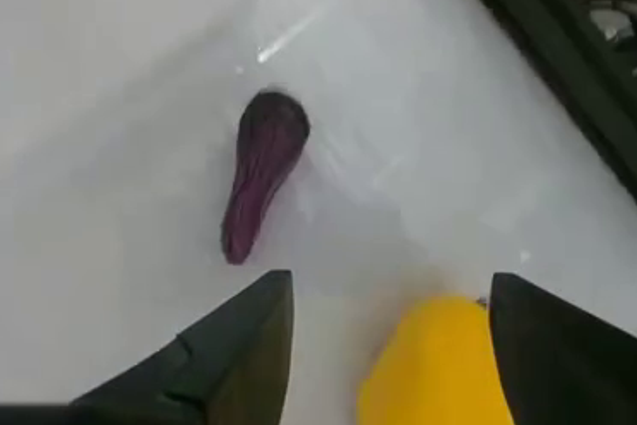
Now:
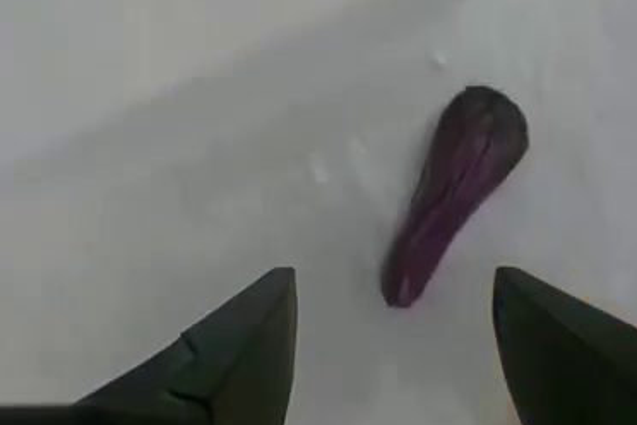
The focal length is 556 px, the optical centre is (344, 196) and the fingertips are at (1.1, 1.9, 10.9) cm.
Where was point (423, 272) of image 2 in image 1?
[248, 236]
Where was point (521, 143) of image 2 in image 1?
[306, 128]
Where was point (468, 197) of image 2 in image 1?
[270, 177]
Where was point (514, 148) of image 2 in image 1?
[300, 133]
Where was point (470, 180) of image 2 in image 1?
[270, 164]
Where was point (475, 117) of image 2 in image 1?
[264, 118]
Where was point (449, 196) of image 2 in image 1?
[257, 177]
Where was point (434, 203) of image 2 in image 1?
[244, 184]
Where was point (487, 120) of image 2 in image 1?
[274, 119]
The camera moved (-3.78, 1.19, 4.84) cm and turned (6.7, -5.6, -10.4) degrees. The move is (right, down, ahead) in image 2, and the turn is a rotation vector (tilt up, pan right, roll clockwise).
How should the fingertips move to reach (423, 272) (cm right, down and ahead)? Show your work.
Match in image 1: (248, 236)
Lens distortion: small
With the camera's turn undone = (248, 236) rotated by (-6.7, 5.6, 10.4) degrees = (291, 288)
Parallax in x = 291 - 423 = -132 px
Pixels from centre = 291 - 344 = -53 px
Depth = (focal length × move right - pixels from centre × move ahead) / parallax = (556 × (-3.78) - (-53) × 4.84) / (-132) = (-2101.68 - (-256.52)) / (-132) = -1845.16 / (-132) = 14.0 cm
Right of the camera = (x - centre x) × depth / focal length = (423 - 344) × 14.0 / 556 = 2.0 cm
Down from the camera = (y - centre y) × depth / focal length = (272 - 196) × 14.0 / 556 = 1.9 cm
Offset = (right, down, depth) - fingertips = (2.0, 1.9, 14.0) - (1.1, 1.9, 10.9) = (0.9, 0.0, 3.1) cm
Between the fingers? no
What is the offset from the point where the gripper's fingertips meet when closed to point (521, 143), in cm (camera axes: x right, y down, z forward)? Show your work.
Match in image 1: (306, 128)
Lens distortion: small
With the camera's turn undone = (306, 128) rotated by (-6.7, 5.6, 10.4) degrees = (367, 192)
Parallax in x = 367 - 521 = -154 px
Pixels from centre = 367 - 344 = 23 px
Depth = (focal length × move right - pixels from centre × move ahead) / parallax = (556 × (-3.78) - 23 × 4.84) / (-154) = (-2101.68 - 111.32) / (-154) = -2213 / (-154) = 14.4 cm
Right of the camera = (x - centre x) × depth / focal length = (521 - 344) × 14.4 / 556 = 4.6 cm
Down from the camera = (y - centre y) × depth / focal length = (143 - 196) × 14.4 / 556 = -1.4 cm
Offset = (right, down, depth) - fingertips = (4.6, -1.4, 14.4) - (1.1, 1.9, 10.9) = (3.5, -3.3, 3.5) cm
Between the fingers? no
